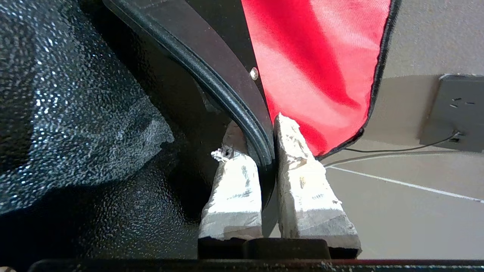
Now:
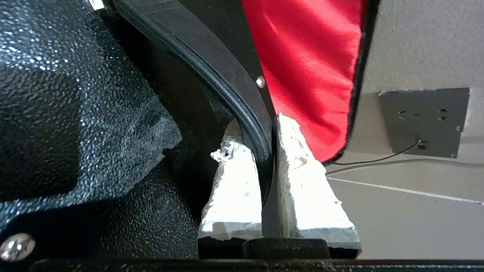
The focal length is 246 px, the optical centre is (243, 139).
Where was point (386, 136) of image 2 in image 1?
[422, 125]
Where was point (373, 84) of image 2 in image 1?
[437, 64]
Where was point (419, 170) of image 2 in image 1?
[432, 166]
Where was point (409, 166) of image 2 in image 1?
[424, 161]
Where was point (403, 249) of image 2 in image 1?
[398, 242]
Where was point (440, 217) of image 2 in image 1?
[436, 213]
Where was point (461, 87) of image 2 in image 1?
out of view
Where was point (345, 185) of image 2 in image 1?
[346, 176]
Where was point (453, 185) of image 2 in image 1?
[458, 183]
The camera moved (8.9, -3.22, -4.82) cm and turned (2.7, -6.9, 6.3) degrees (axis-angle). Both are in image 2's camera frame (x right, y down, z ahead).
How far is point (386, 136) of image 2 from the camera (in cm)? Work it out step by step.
Same point in image 1: (422, 125)
Lens distortion: small
With the camera's turn undone = (422, 125) rotated by (-2.7, 6.9, -6.3) degrees = (469, 113)
Parallax in x = 469 - 386 = 83 px
Pixels from centre = 469 - 243 = 226 px
Depth = (focal length * move right - pixels from centre * move ahead) / parallax = (246 * 8.9 - 226 * (-4.82)) / 83 = (2189.4 - (-1089.32)) / 83 = 3278.72 / 83 = 39.5 cm
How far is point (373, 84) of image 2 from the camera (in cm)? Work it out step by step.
Same point in image 1: (437, 64)
Lens distortion: small
With the camera's turn undone = (437, 64) rotated by (-2.7, 6.9, -6.3) degrees = (476, 45)
Parallax in x = 476 - 373 = 103 px
Pixels from centre = 476 - 243 = 233 px
Depth = (focal length * move right - pixels from centre * move ahead) / parallax = (246 * 8.9 - 233 * (-4.82)) / 103 = (2189.4 - (-1123.06)) / 103 = 3312.46 / 103 = 32.2 cm
